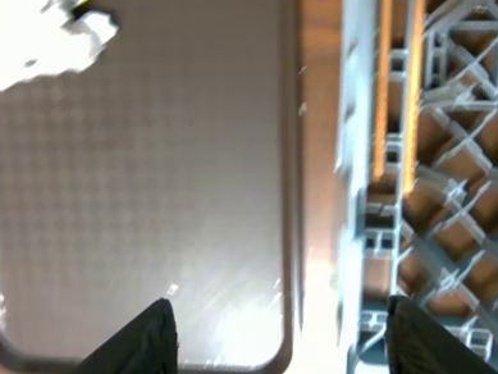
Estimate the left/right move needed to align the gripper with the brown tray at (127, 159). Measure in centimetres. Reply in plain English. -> In the left-right direction, the brown tray at (127, 159) is displaced from the claw by 12.5 cm left.
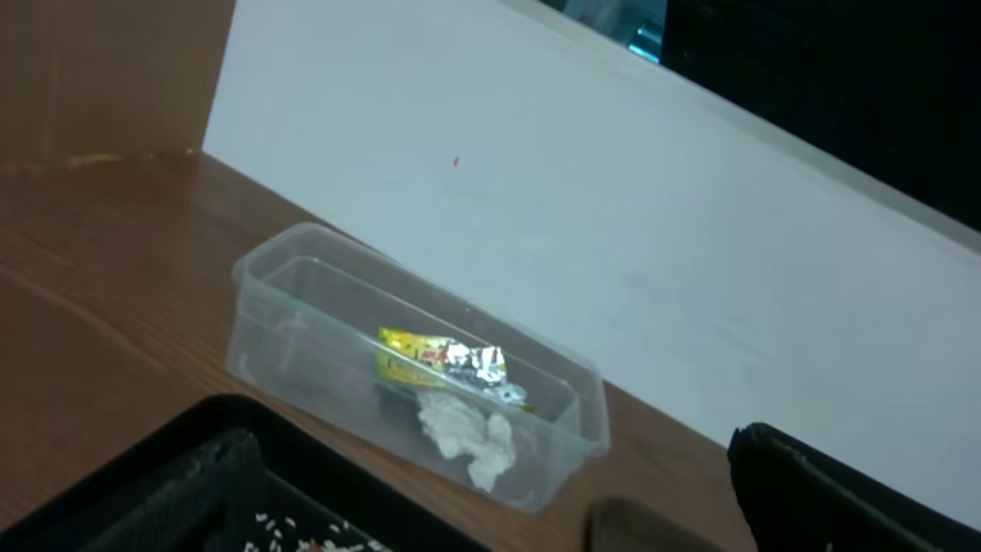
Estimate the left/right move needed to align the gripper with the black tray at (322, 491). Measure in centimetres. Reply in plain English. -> In the left-right direction, the black tray at (322, 491) is displaced from the claw by 11.7 cm left.
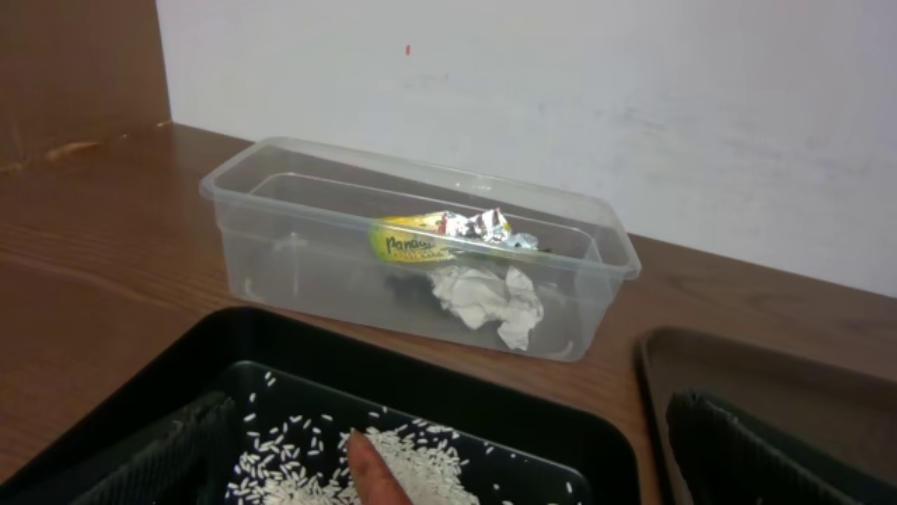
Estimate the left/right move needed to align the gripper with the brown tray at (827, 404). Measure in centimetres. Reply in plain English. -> In the left-right direction, the brown tray at (827, 404) is displaced from the claw by 31.1 cm right.
